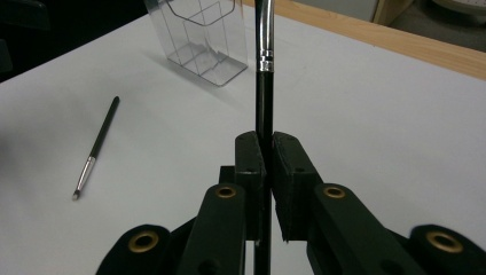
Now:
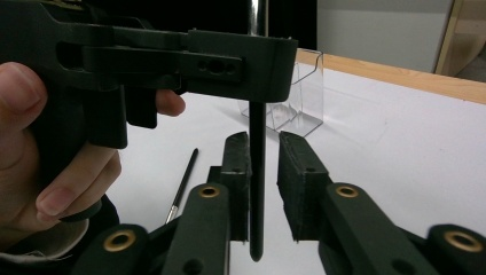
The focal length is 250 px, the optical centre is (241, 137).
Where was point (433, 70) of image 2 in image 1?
[372, 16]
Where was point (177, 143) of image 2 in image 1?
[96, 91]
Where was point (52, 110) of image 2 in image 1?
out of view
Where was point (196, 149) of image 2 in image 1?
[117, 97]
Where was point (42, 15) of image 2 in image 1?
out of view
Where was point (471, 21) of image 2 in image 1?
out of view
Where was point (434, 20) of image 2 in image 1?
out of view
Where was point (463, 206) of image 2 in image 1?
[352, 142]
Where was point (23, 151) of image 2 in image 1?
out of view
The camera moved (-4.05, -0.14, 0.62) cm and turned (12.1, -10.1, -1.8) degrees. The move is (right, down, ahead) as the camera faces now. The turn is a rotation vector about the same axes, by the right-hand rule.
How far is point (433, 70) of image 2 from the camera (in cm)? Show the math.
In image 1: (372, 16)
Lens distortion: small
Corrected for the turn = (372, 16) rotated by (-12.1, 10.1, 1.8) degrees = (424, 71)
Parallax in x = 424 − 433 = -9 px, too small to triangulate
Depth by eye ≈ 125.8 cm
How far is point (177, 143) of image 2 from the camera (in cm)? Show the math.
In image 1: (96, 91)
Lens distortion: small
Corrected for the turn = (96, 91) rotated by (-12.1, 10.1, 1.8) degrees = (152, 142)
Parallax in x = 152 − 177 = -25 px
Pixels from centre = 152 − 241 = -89 px
Depth = (focal length × move right − pixels from centre × move ahead) ÷ parallax = (250 × (-4.05) − (-89) × 0.62) ÷ (-25) = (-1012.5 − (-55.18)) ÷ (-25) = -957.32 ÷ (-25) = 38.3 cm
